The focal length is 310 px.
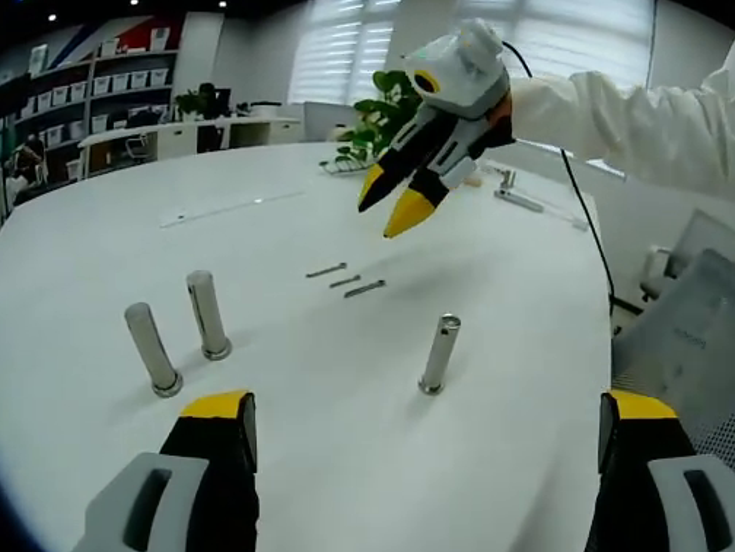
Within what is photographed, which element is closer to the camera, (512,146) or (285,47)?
(512,146)

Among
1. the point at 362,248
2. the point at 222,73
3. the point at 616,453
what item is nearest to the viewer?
the point at 616,453

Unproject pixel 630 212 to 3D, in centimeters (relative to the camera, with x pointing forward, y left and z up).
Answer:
(156.6, -183.1, 44.2)

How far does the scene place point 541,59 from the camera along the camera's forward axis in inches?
64.79

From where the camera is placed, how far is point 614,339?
0.274 meters

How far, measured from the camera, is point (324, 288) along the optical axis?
0.315m

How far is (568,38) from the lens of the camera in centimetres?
144.0

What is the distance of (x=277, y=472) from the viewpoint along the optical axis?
14.6cm

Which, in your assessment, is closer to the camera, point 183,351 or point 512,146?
point 183,351

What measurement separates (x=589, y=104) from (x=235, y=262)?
41.2cm

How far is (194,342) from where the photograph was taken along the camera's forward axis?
0.730 feet

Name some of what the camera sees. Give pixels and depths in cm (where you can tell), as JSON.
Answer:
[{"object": "chair", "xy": [724, 343]}, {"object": "green plant", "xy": [387, 111], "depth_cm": 74.8}]

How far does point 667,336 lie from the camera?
19.1 centimetres

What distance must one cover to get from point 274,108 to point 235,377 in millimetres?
3796

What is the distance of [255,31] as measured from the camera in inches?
154.44

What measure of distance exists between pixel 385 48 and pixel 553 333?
10.631 ft

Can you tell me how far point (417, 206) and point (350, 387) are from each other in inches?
6.19

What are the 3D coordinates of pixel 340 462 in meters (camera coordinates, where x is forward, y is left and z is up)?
(0.158, 0.020, -0.108)
